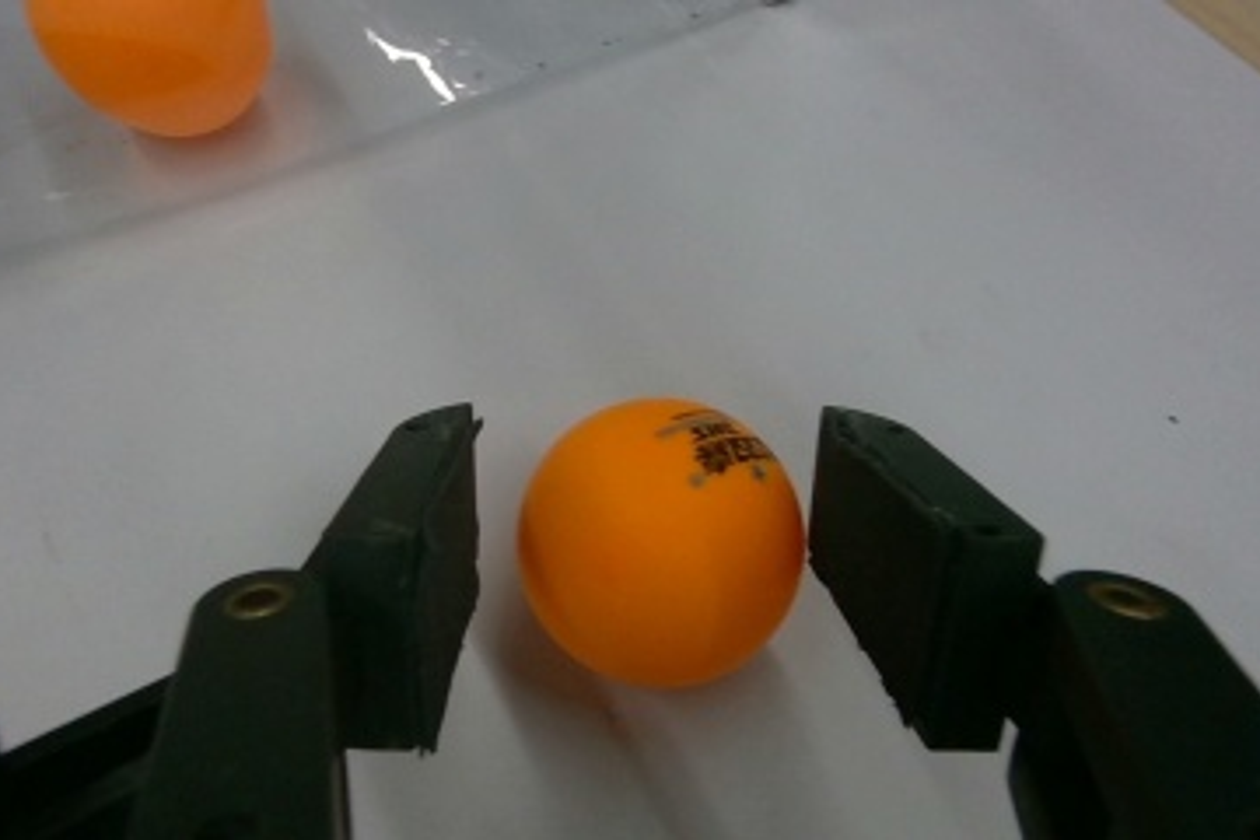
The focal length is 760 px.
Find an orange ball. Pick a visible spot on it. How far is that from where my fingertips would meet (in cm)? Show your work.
Where the fingertips would meet: pixel (643, 463), depth ≈ 11.2 cm
Orange ball: pixel (659, 526), depth ≈ 7.8 cm
Forward = object depth - fingertip depth = 7.8 - 11.2 = -3.4 cm
Right of the fingertips ≈ -0.1 cm
Down from the fingertips ≈ 0.4 cm
Total distance = √(forward² + right² + down²) = √((-3.4)² + (-0.1)² + 0.4²) = 3.4 cm
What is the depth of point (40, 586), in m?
0.115
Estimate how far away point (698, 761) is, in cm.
11.2
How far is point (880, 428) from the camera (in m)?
0.089
